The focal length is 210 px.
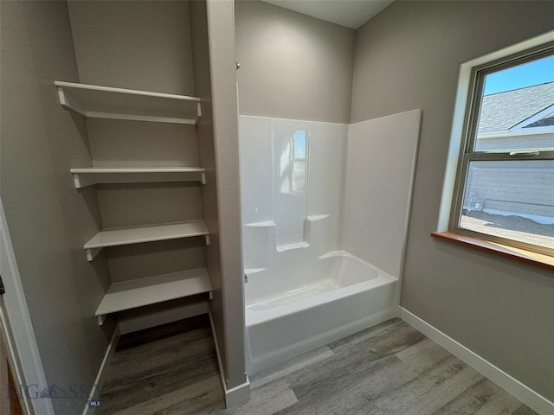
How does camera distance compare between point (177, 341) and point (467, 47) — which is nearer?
point (467, 47)

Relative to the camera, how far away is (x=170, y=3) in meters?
1.50

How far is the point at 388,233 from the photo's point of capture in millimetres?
1923

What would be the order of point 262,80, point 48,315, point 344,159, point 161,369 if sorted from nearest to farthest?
1. point 48,315
2. point 161,369
3. point 262,80
4. point 344,159

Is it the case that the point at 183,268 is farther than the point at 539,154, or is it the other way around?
the point at 183,268

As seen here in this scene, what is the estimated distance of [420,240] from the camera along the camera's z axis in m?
1.73

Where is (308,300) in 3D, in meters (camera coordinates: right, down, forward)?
(0.23, 0.68, 1.56)

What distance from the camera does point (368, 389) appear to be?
4.34ft

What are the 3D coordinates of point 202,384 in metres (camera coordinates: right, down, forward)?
(-0.47, 1.14, 1.36)

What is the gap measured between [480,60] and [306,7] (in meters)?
1.39

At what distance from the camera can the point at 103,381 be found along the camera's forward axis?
1351 mm

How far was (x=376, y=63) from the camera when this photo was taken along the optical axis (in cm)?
194

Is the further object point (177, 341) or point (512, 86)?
point (177, 341)

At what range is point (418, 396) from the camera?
1.28 m

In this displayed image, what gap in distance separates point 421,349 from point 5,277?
2319 mm

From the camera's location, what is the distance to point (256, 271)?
6.58 ft

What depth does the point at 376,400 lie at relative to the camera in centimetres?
126

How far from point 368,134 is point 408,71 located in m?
0.54

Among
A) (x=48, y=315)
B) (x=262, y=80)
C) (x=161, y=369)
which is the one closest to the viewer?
(x=48, y=315)

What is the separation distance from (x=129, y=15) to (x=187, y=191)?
1230mm

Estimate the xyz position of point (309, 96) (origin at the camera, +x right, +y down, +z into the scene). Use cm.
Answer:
(31, -108, 206)

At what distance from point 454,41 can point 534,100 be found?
607 millimetres

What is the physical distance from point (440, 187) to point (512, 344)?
1034 mm
